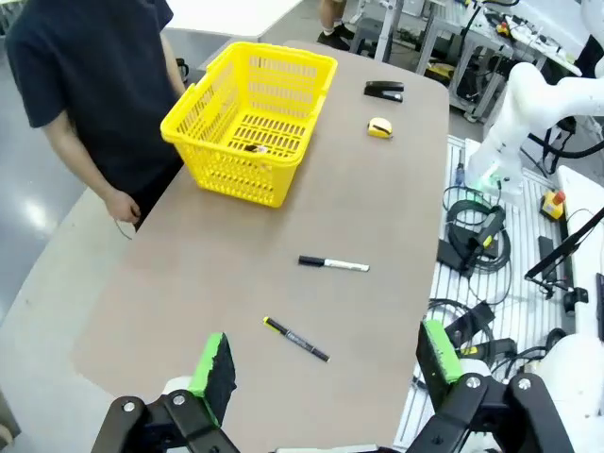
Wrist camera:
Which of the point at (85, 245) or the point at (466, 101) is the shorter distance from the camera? the point at (85, 245)
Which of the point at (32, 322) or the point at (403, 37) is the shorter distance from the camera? the point at (32, 322)
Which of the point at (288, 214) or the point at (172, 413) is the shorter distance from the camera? the point at (172, 413)
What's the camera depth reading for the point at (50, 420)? 1.10 m
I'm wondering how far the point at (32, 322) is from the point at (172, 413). 1.88 m
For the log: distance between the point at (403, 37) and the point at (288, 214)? 3.03 m
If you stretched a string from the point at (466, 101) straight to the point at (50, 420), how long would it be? 3.32 m
